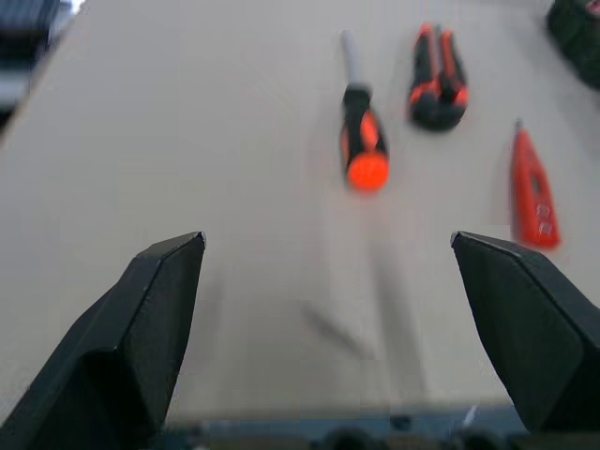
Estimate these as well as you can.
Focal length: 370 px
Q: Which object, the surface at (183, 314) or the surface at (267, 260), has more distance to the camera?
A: The surface at (267, 260) is more distant.
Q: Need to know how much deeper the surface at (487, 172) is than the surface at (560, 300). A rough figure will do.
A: Roughly 15 centimeters.
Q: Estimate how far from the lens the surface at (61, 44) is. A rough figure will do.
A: Depth: 23 centimeters.
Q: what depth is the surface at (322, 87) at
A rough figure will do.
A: 24 centimeters or so.
